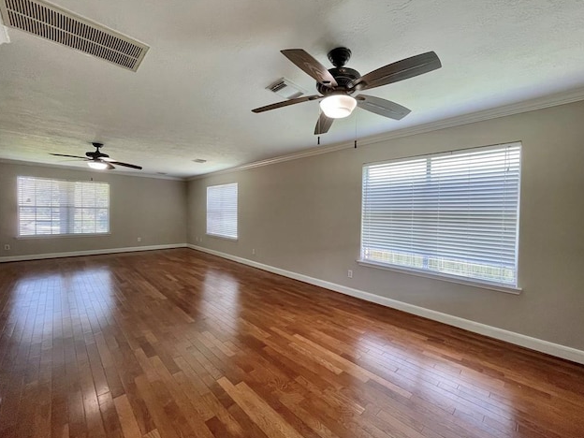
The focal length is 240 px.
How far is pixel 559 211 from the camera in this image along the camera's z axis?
232cm

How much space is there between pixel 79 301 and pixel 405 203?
16.3 feet

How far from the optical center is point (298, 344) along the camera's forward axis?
8.17 feet

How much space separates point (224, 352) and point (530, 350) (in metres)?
3.10

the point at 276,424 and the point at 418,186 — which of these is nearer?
the point at 276,424

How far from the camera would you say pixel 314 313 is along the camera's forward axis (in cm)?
325

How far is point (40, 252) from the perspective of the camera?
6.35 m

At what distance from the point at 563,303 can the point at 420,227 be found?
1475 mm

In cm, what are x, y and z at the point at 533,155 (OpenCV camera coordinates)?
(251, -66, 245)

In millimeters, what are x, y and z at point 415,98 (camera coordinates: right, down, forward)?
(1263, -1232, 2437)

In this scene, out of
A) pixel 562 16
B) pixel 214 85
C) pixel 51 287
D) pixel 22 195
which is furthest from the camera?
pixel 22 195

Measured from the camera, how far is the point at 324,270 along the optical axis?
436 centimetres

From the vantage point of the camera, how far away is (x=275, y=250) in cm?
531

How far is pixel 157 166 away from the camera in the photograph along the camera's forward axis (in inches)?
247

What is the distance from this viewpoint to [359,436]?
147 cm

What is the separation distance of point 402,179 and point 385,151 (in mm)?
505

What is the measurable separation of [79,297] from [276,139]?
12.9 feet

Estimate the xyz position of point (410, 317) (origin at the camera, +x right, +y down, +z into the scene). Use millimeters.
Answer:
(1577, 1307, 3166)

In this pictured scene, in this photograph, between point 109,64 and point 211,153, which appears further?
point 211,153

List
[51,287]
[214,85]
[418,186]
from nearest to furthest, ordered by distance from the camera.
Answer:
[214,85]
[418,186]
[51,287]

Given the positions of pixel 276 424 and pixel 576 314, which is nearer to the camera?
pixel 276 424

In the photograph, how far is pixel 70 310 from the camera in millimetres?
3282

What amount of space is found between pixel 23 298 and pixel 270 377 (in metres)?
4.23
